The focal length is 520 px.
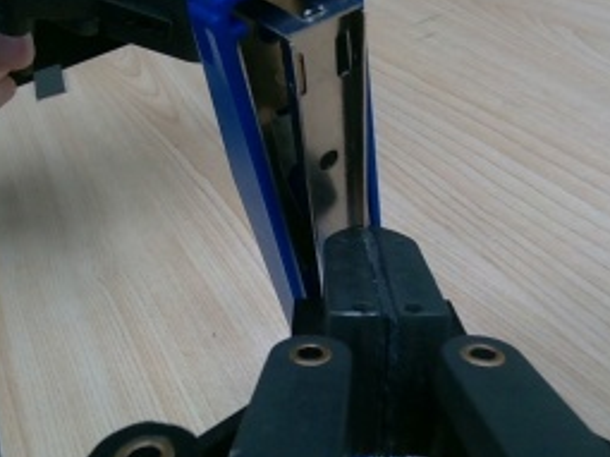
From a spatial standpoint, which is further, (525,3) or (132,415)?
(525,3)

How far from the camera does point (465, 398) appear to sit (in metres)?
0.061

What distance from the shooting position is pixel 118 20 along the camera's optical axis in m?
0.179

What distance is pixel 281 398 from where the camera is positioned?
61 millimetres

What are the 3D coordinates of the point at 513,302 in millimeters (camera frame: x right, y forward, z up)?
(76, 186, -27)

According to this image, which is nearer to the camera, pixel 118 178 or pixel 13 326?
pixel 13 326

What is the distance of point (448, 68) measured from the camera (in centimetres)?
31.2

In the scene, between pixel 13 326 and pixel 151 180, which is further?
pixel 151 180

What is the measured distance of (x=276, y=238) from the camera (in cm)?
10.5

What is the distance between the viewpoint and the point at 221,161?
281mm

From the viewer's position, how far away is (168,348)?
0.198 meters

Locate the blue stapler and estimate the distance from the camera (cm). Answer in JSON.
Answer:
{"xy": [295, 130], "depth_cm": 9.1}

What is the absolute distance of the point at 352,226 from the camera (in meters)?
0.114

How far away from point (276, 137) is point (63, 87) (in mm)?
339

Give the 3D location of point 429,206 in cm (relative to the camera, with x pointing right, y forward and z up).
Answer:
(5.5, 23.0, 1.0)

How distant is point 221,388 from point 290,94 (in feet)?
0.414

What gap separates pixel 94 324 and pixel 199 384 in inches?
2.30

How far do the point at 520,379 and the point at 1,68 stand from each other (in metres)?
0.212
